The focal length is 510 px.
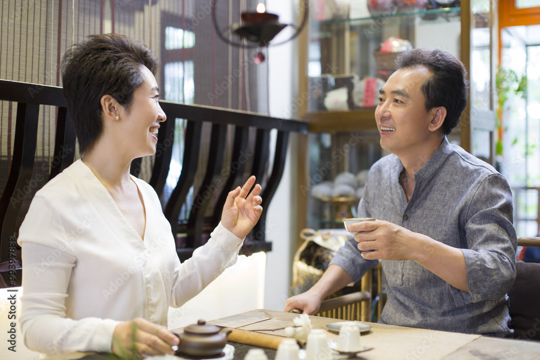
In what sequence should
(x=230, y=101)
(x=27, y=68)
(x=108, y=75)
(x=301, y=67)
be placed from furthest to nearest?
(x=301, y=67)
(x=230, y=101)
(x=27, y=68)
(x=108, y=75)

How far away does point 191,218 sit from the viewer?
8.43 ft

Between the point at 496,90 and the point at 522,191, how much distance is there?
3.86ft

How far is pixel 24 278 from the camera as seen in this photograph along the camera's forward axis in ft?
4.23

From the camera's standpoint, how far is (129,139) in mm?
1554

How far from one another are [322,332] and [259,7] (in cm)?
130

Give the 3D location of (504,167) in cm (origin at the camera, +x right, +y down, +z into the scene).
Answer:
(206, -11, 450)

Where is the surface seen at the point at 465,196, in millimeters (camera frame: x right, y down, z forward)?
(658, 55, 1724)

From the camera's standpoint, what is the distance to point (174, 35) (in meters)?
2.56

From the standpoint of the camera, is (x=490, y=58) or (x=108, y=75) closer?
(x=108, y=75)

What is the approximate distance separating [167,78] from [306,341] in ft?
5.34

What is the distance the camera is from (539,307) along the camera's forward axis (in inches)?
69.4

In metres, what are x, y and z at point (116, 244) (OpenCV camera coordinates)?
(-0.43, 0.18, 1.42)

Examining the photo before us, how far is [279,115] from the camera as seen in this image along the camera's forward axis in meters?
3.40

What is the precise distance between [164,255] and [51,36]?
102 cm

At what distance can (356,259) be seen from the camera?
2.02 meters

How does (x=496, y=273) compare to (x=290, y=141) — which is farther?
(x=290, y=141)

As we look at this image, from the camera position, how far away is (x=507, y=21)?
4.41 m

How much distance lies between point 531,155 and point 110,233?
4553 millimetres

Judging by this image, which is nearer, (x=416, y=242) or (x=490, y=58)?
(x=416, y=242)

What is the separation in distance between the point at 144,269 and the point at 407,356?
0.75m

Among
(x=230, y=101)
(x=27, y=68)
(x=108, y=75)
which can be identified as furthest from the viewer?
(x=230, y=101)

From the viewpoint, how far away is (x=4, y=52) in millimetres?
1802
